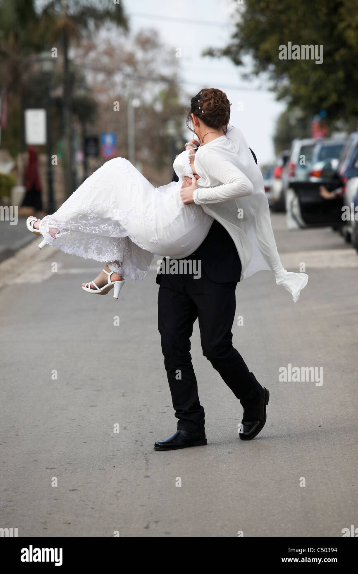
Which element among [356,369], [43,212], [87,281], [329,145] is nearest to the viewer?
[356,369]

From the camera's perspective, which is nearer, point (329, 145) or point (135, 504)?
point (135, 504)

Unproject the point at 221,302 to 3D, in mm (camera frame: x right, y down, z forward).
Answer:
(234, 83, 4914)

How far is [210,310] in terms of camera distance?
4.91 meters

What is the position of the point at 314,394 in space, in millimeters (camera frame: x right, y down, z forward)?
(943, 753, 6250)

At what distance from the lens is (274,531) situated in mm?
3861

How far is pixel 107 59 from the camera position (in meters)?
60.3

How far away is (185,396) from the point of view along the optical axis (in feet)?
16.6

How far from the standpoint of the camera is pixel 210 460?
193 inches

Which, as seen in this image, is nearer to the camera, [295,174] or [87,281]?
[87,281]

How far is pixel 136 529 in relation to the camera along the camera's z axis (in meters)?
3.94

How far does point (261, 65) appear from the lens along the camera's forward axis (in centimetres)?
3200

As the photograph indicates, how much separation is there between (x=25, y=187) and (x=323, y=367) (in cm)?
2144

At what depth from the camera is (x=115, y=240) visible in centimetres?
503

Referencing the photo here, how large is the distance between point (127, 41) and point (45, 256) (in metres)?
45.2

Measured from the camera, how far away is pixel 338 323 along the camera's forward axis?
8.88m

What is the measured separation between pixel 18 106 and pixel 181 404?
145 ft

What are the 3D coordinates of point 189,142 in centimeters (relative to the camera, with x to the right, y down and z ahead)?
(6, -82, 509)

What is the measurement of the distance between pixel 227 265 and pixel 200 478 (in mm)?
1159

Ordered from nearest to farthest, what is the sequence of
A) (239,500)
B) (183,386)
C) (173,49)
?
(239,500) < (183,386) < (173,49)

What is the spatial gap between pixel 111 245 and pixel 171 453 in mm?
1216

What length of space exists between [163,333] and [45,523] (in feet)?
4.54

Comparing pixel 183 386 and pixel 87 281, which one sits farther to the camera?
pixel 87 281
